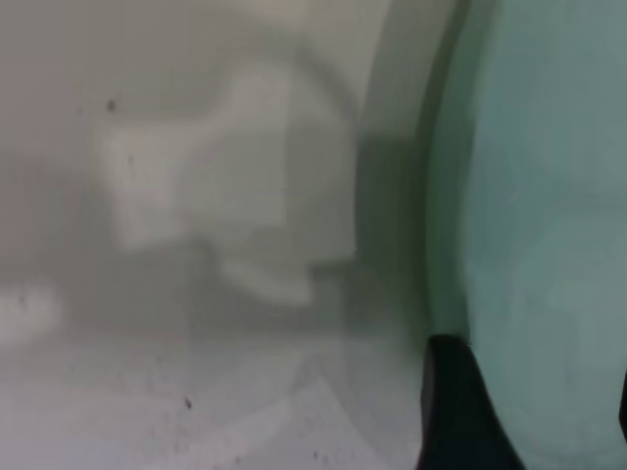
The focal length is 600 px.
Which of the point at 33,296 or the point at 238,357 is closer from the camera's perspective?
the point at 33,296

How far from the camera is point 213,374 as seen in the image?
12.3cm

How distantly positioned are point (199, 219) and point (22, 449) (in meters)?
0.051

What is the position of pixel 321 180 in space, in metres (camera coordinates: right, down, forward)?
(0.000, -0.013, 0.130)

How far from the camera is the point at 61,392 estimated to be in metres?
0.108

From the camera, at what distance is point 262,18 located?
0.117 m

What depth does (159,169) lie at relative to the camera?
11.1cm

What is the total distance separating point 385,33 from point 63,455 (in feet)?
0.349

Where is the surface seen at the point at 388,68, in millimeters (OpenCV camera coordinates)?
(15, -39, 134)

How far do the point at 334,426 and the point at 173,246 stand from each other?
0.060m

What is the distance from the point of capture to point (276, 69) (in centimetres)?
12.0

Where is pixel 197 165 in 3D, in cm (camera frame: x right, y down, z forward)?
(-2.3, -1.5, 11.5)

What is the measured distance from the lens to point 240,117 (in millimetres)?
118

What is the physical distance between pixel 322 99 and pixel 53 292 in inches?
2.55

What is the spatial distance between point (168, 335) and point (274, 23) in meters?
0.064

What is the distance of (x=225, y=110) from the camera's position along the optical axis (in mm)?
116

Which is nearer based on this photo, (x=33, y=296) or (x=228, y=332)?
(x=33, y=296)

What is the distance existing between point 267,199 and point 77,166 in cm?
3.7

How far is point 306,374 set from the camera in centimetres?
13.5

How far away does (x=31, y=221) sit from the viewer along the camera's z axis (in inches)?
3.98

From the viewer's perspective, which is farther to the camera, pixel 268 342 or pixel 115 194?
pixel 268 342
